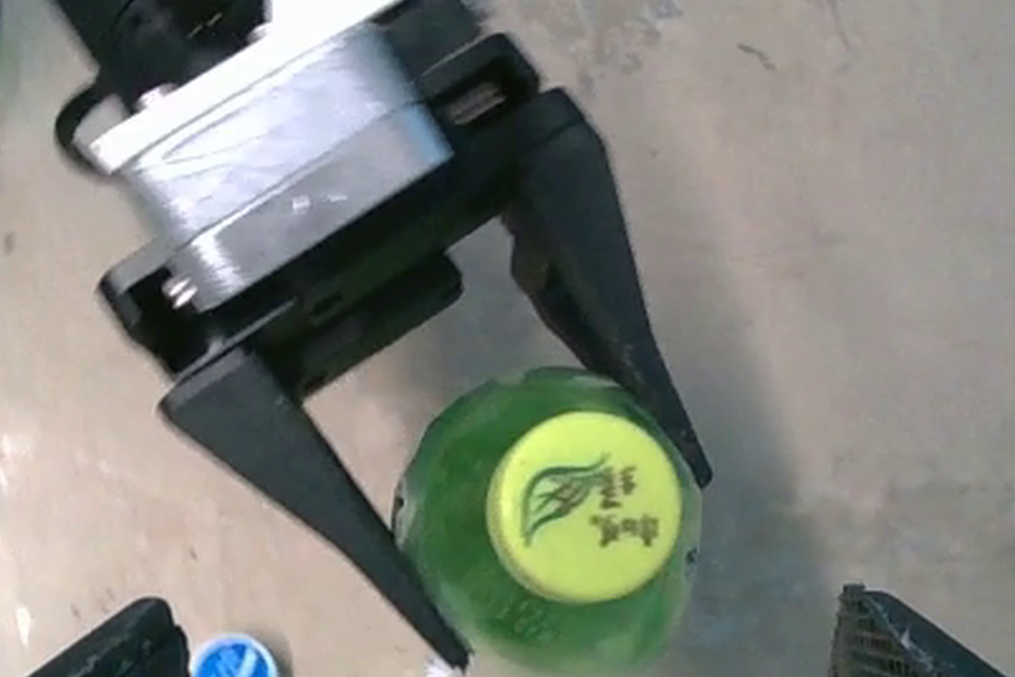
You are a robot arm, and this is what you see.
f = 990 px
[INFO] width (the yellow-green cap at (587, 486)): 3.0 centimetres
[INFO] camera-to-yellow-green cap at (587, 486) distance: 15.4 centimetres
